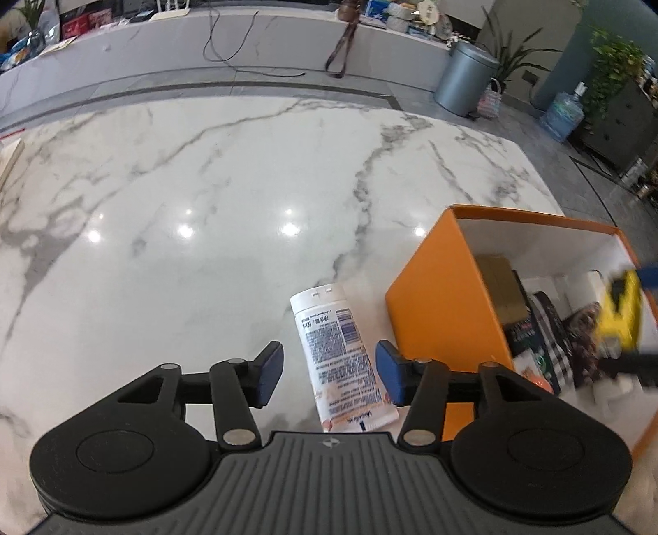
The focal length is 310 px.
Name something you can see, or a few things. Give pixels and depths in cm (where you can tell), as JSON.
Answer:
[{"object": "grey bin", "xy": [464, 80], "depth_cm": 127.6}, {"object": "marble table", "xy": [205, 184], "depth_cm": 29.6}, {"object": "white tube", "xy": [339, 353], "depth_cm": 21.4}, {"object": "orange box", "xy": [436, 287], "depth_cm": 18.9}, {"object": "water jug", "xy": [563, 115]}]

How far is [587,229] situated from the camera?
0.23 meters

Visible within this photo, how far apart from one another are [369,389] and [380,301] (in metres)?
0.08

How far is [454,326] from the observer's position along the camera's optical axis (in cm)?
17.2

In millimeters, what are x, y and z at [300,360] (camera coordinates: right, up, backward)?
(-23, -65, -228)

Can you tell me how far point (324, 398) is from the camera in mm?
204

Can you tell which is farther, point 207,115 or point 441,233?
point 207,115

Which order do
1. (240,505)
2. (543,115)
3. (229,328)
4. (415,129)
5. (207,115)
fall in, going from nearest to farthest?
(240,505)
(229,328)
(207,115)
(415,129)
(543,115)

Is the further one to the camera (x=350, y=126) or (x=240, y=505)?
(x=350, y=126)

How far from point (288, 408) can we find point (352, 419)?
4.7 cm

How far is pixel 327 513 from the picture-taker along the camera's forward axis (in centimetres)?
4.0

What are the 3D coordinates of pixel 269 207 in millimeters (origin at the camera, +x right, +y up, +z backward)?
(-61, 67, -297)

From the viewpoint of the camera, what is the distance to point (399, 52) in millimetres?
1308

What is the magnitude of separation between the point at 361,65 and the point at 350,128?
1.34 m

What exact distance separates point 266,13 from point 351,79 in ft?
1.92

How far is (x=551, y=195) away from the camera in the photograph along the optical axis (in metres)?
0.46

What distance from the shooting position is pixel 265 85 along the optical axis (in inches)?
47.45

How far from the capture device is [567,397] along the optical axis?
0.25 meters
